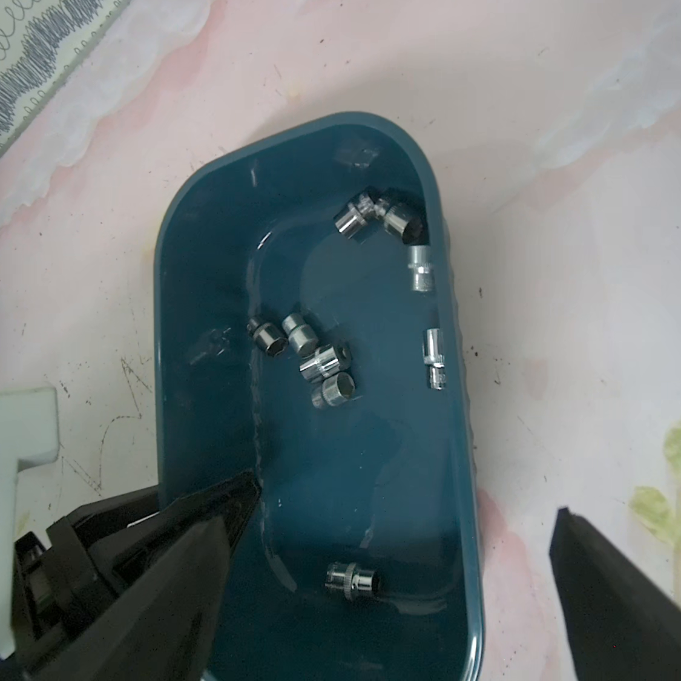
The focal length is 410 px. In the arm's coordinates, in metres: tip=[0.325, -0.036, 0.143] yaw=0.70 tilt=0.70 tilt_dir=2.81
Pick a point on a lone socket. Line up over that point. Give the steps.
Lone socket: at (352, 578)
Going straight down, the gripper lands at: (483, 444)
Error right in the picture ≈ -0.071 m
Error up in the picture ≈ -0.070 m
Picture right, in the arm's axes = (cos(yaw), sin(yaw)) = (cos(0.70), sin(0.70)) = (0.765, 0.644)
Picture up, in the arm's axes = (-sin(yaw), cos(yaw)) = (-0.644, 0.765)
Move = error right * picture right + error up * picture up = -0.071 * (0.765, 0.644) + (-0.070) * (-0.644, 0.765) = (-0.009, -0.099) m
Goal = tip + move = (0.325, -0.036) + (-0.009, -0.099) = (0.316, -0.135) m
Distance to move = sqrt((-0.009)^2 + (-0.099)^2) = 0.099 m
Lined up to begin with (within 0.02 m)? 0.099 >= 0.02, so no
